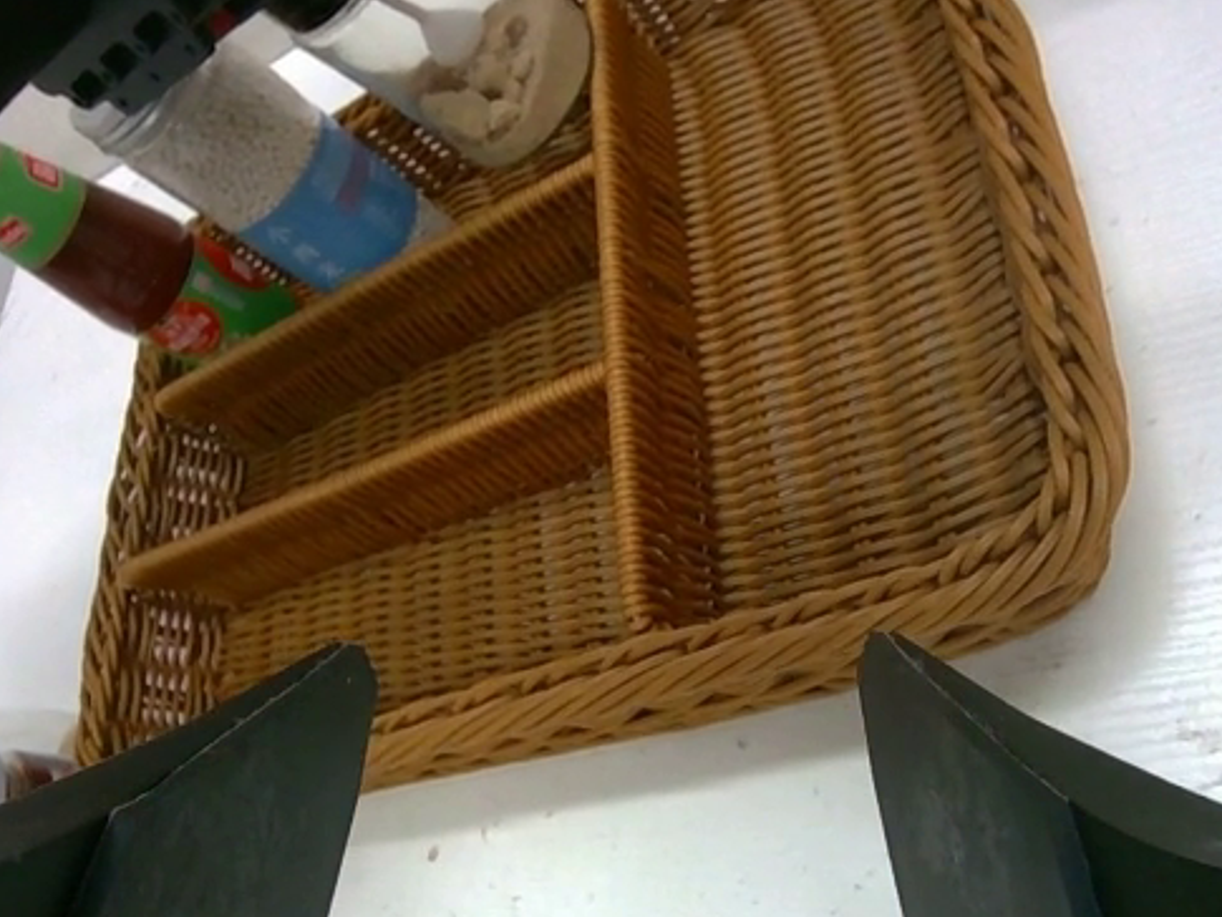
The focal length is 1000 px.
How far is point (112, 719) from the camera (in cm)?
39.5
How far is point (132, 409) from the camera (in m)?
0.456
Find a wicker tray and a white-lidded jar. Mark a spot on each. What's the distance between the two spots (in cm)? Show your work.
Wicker tray: pixel (739, 386), depth: about 33.3 cm
White-lidded jar: pixel (235, 144), depth: about 34.6 cm
Gap across the image: about 19.6 cm
Depth gap = 34.6 - 33.3 = 1.3 cm
Total distance = sqrt(gap across the image^2 + depth gap^2) = sqrt(19.6^2 + 1.3^2) = 19.6 cm
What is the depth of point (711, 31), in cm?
39.1
